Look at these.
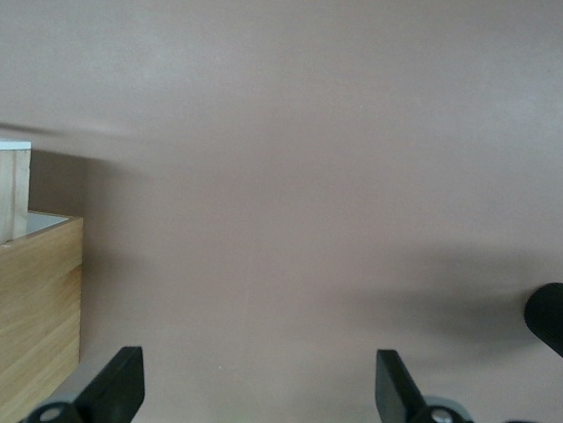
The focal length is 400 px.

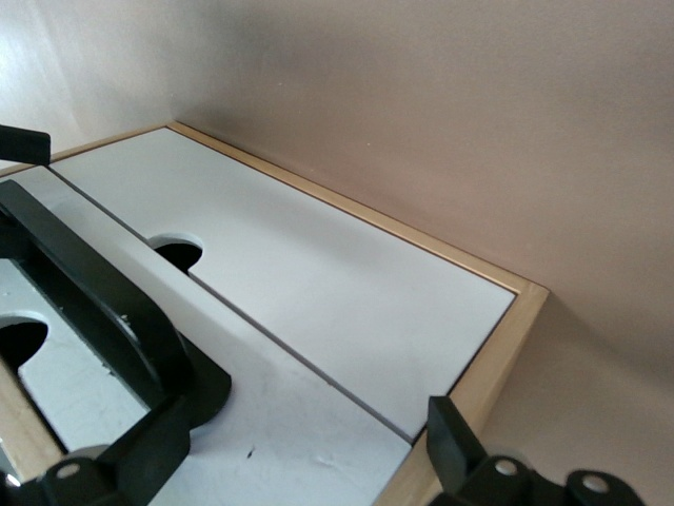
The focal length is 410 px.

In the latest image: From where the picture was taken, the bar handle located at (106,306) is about 14.1 centimeters away.
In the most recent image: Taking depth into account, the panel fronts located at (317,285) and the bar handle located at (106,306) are 9.1 centimeters apart.
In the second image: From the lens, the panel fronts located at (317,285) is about 19.9 centimeters away.
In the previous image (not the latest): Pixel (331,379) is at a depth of 65.3 centimeters.
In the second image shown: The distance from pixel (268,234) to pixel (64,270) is 10.0 centimeters.
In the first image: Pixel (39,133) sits 59.1 centimeters from the camera.
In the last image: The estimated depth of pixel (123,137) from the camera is 32.1 centimeters.
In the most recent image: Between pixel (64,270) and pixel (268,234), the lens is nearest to pixel (64,270).
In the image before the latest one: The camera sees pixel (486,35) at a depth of 54.0 centimeters.
